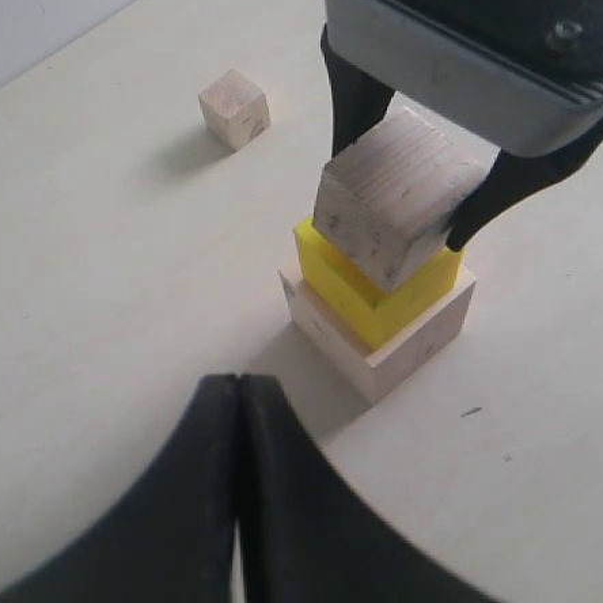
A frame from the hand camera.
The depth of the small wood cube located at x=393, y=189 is 26.3 centimeters.
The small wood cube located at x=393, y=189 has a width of 6.4 centimeters.
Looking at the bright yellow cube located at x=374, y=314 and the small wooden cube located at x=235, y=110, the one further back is the small wooden cube.
